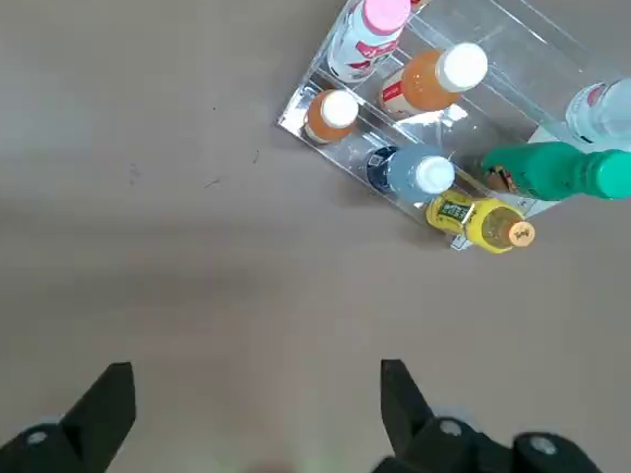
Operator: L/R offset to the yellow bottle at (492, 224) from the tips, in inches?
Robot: 9.8 in to the right
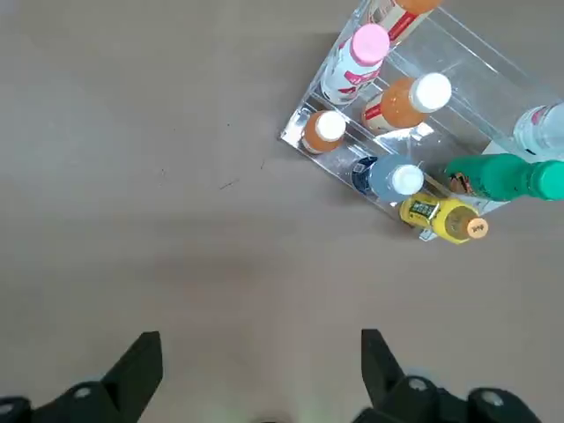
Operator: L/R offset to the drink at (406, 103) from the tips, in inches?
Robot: 5.8 in to the right
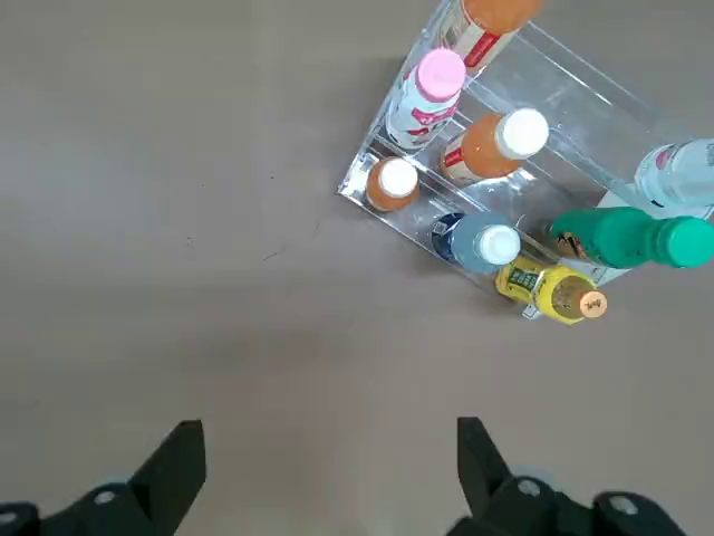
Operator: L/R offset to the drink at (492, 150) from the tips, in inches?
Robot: 5.0 in to the right
